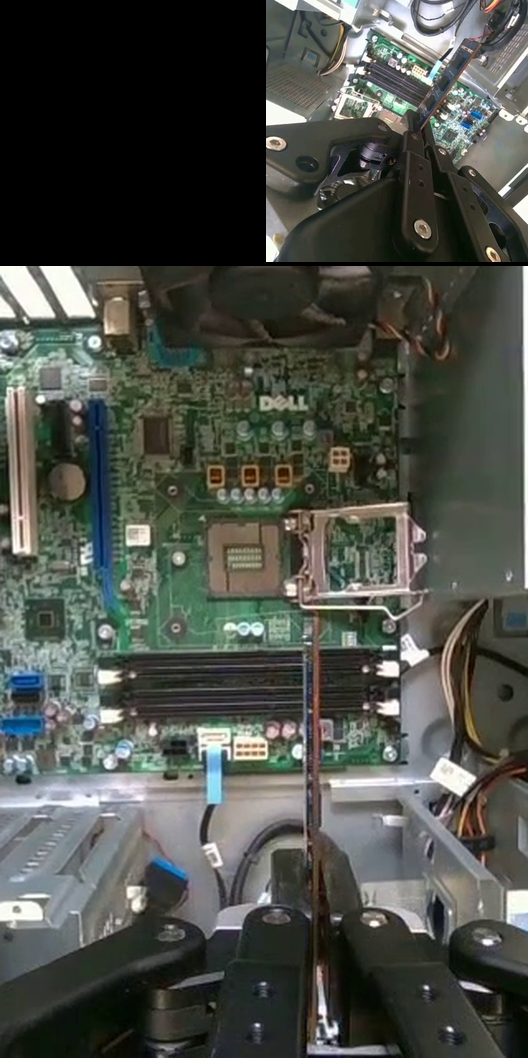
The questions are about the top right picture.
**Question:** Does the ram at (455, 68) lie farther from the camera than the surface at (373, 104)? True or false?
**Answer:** false

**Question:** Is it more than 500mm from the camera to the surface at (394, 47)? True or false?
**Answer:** false

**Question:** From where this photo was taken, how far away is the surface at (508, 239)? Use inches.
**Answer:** 3in.

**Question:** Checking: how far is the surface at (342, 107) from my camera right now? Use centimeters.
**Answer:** The camera is 37cm from the surface at (342, 107).

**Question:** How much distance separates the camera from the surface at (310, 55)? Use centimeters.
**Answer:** It's 35cm away.

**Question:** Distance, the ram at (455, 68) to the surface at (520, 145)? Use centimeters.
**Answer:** approx 21cm

